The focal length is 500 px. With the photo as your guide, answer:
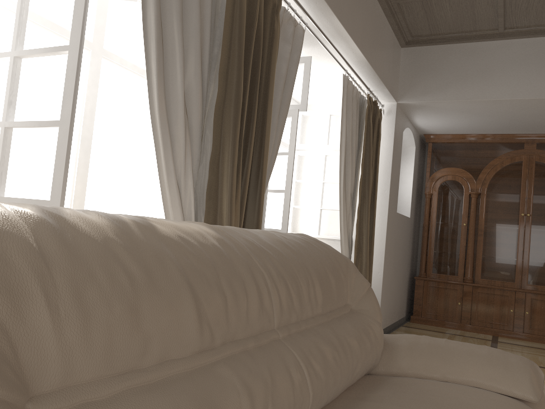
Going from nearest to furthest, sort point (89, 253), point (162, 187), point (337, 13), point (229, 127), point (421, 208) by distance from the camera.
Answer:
point (89, 253)
point (162, 187)
point (229, 127)
point (337, 13)
point (421, 208)

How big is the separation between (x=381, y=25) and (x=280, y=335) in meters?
3.65

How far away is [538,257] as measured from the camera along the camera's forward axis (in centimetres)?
553

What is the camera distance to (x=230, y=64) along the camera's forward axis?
7.29ft

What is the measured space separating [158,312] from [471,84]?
179 inches

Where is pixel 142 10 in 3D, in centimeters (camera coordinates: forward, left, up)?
(182, 48, 71)

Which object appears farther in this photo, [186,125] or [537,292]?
[537,292]

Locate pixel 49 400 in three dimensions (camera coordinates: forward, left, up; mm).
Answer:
(574, 259, -228)

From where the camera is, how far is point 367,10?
3774 millimetres

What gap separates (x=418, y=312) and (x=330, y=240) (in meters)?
1.79

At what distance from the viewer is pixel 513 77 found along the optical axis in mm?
4485

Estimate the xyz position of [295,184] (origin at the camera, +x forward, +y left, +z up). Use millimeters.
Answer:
(5189, -239, 208)

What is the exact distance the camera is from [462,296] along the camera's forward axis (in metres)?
5.78

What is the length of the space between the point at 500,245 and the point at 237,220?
4.43 m

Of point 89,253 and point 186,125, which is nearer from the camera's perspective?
point 89,253

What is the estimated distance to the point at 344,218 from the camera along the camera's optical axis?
4.18m

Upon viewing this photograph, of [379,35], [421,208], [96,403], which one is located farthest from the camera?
[421,208]

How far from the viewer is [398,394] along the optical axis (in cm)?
139

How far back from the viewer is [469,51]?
4.67 metres

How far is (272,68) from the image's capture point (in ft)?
8.40

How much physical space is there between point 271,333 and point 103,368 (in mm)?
497

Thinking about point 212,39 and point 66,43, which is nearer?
point 212,39

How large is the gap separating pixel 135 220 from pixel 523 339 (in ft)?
18.4
